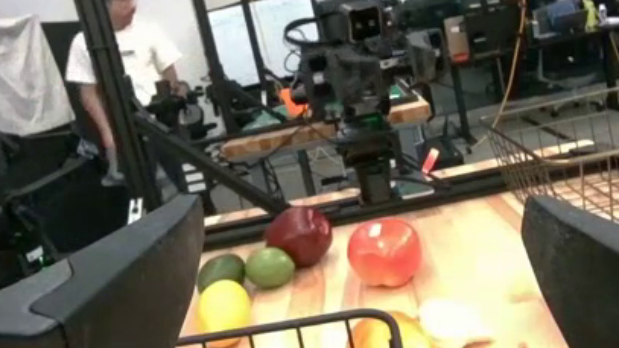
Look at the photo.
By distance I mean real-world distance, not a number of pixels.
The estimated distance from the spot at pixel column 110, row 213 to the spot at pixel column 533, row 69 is 3.60m.
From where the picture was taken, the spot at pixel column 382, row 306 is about 0.52m away.
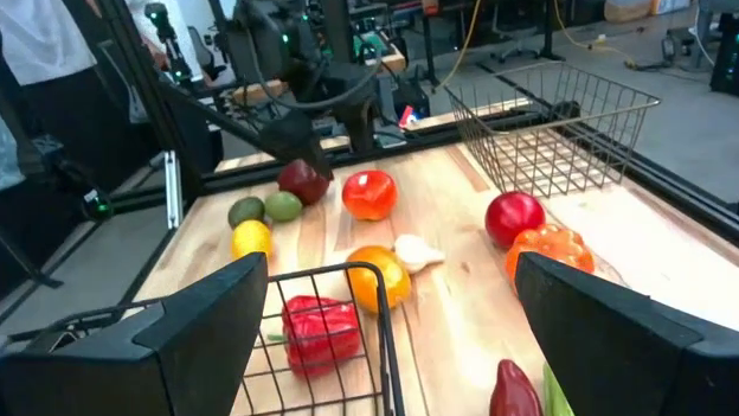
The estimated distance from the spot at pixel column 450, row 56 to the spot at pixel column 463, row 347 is 4.28m.
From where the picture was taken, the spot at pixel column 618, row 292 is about 0.08m away.
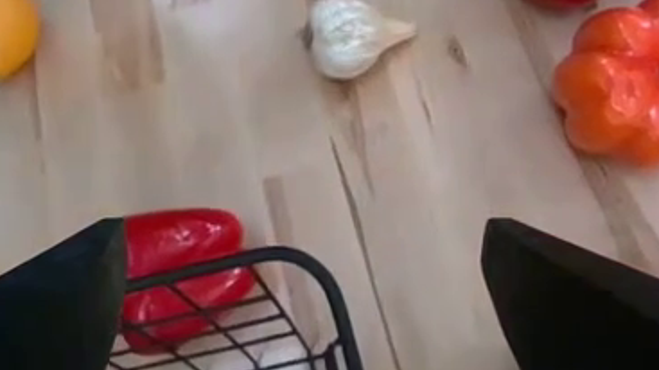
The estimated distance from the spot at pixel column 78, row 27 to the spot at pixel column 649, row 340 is 0.38m.
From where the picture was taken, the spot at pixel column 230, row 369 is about 0.30m away.
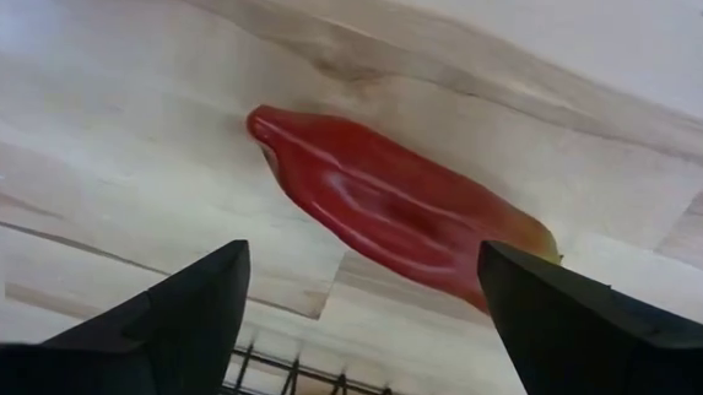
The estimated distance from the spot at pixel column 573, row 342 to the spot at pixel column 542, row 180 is 0.10m.
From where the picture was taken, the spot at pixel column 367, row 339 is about 0.20m away.
